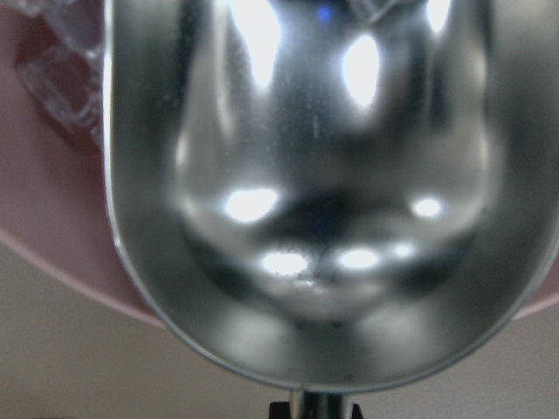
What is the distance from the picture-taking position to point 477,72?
0.100 m

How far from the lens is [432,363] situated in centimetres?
9.2

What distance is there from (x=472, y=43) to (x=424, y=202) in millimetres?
41

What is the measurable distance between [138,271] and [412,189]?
7.0cm

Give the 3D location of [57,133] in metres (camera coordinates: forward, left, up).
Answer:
(0.123, 0.068, 0.023)

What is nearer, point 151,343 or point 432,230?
point 432,230

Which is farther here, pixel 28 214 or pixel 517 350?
pixel 517 350

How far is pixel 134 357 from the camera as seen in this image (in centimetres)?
24.0

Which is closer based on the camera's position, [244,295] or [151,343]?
[244,295]

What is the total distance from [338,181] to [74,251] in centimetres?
7.6

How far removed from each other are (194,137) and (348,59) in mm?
44

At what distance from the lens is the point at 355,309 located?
0.102 metres

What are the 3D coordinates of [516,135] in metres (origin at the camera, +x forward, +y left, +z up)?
(0.098, -0.057, 0.018)

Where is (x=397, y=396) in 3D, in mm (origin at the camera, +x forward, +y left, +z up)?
(257, -75, -120)

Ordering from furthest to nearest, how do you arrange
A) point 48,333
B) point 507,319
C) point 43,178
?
point 48,333 > point 43,178 > point 507,319

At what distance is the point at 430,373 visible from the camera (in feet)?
0.302

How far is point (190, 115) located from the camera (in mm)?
101

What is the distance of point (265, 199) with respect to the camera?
106 millimetres

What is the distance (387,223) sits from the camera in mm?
105

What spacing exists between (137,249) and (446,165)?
7.9cm

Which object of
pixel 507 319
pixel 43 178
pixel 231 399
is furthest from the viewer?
pixel 231 399

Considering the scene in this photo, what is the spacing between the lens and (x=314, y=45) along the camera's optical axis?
103 mm

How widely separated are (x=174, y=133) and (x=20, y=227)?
49 millimetres
